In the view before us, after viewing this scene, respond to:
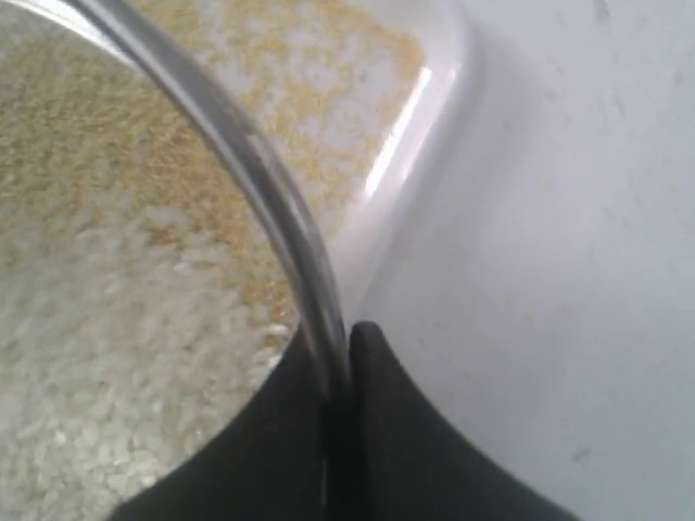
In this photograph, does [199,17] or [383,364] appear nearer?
[383,364]

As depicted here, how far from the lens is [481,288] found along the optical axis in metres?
0.201

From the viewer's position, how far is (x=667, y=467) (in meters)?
0.201

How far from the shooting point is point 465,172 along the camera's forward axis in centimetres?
20.0

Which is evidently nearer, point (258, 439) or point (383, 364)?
point (258, 439)

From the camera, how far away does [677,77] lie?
0.196 metres

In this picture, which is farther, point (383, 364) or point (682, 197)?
point (682, 197)

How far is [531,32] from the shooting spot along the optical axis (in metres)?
0.197

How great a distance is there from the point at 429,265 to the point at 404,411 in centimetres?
11.9

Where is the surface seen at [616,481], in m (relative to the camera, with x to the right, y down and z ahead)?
(0.101, 0.091, 0.202)

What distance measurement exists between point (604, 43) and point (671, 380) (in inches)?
4.96

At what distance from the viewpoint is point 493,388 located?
0.203m

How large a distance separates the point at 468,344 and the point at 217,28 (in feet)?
0.484

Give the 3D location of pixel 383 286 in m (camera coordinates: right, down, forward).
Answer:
(0.014, 0.018, 0.203)

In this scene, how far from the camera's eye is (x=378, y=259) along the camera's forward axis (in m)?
0.201

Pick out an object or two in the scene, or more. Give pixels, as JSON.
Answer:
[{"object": "sieve", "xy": [110, 305]}]

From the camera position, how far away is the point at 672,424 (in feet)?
0.656
